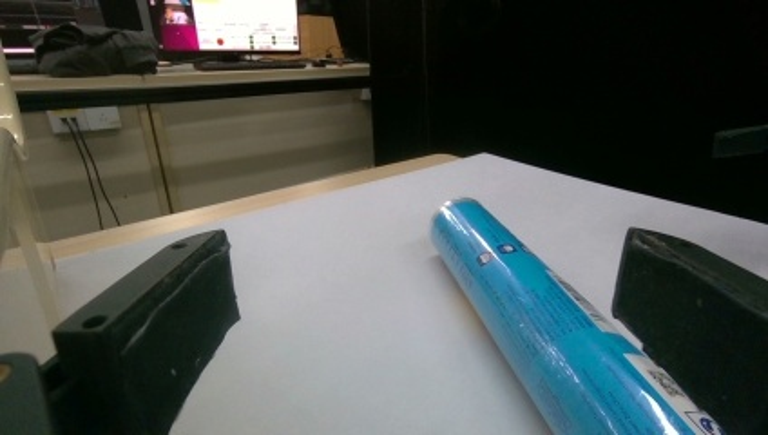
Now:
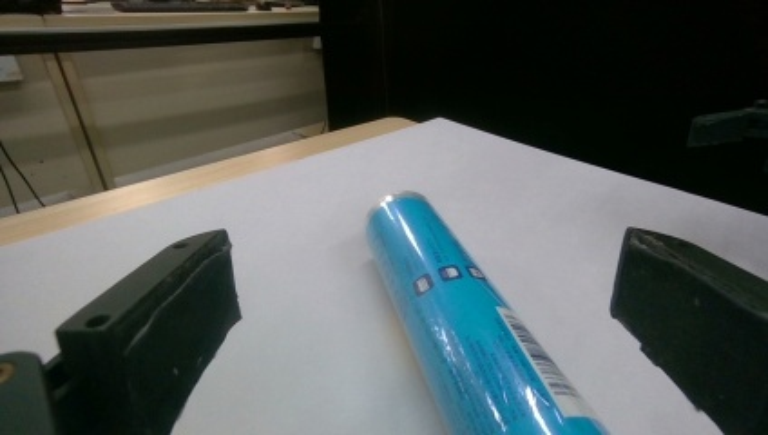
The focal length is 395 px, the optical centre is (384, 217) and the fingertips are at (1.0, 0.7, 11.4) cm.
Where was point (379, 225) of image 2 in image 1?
[442, 223]
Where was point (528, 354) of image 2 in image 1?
[571, 297]
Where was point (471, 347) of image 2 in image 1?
[528, 293]
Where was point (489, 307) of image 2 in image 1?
[540, 270]
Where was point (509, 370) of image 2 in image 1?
[559, 307]
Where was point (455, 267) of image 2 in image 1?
[510, 245]
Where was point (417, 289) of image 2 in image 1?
[480, 261]
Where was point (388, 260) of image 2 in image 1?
[453, 246]
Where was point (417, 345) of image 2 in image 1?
[481, 303]
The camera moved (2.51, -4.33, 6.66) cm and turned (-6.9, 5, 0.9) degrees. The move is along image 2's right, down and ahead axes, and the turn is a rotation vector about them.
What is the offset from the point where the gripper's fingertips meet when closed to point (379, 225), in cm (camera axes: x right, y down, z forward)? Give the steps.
Match in image 1: (442, 223)
Lens distortion: small
Without the rotation = (442, 223) rotated by (6.9, -5, -0.9) degrees = (407, 175)
Disparity in y = 175 − 225 = -50 px
Pixels from centre = 175 − 217 = -42 px
Depth = (focal length × move down − pixels from centre × move ahead) ÷ disparity = (395 × (-4.33) − (-42) × 6.66) ÷ (-50) = (-1710.35 − (-279.72)) ÷ (-50) = -1430.63 ÷ (-50) = 28.6 cm
Right of the camera = (x − centre x) × depth ÷ focal length = (379 − 384) × 28.6 ÷ 395 = -0.4 cm
Down from the camera = (y − centre y) × depth ÷ focal length = (225 − 217) × 28.6 ÷ 395 = 0.6 cm
From the fingertips = (right, down, depth) − fingertips = (-0.4, 0.6, 28.6) − (1.0, 0.7, 11.4) = (-1.4, -0.1, 17.2) cm
Is that point where the fingertips would close? no
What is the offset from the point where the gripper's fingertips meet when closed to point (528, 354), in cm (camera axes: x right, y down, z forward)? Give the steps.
Match in image 1: (571, 297)
Lens distortion: small
Without the rotation = (571, 297) rotated by (6.9, -5, -0.9) degrees = (529, 244)
Disparity in y = 244 − 354 = -110 px
Pixels from centre = 244 − 217 = 27 px
Depth = (focal length × move down − pixels from centre × move ahead) ÷ disparity = (395 × (-4.33) − 27 × 6.66) ÷ (-110) = (-1710.35 − 179.82) ÷ (-110) = -1890.17 ÷ (-110) = 17.2 cm
Right of the camera = (x − centre x) × depth ÷ focal length = (528 − 384) × 17.2 ÷ 395 = 6.3 cm
Down from the camera = (y − centre y) × depth ÷ focal length = (354 − 217) × 17.2 ÷ 395 = 6.0 cm
From the fingertips = (right, down, depth) − fingertips = (6.3, 6.0, 17.2) − (1.0, 0.7, 11.4) = (5.3, 5.3, 5.8) cm
Is that point where the fingertips would close? no
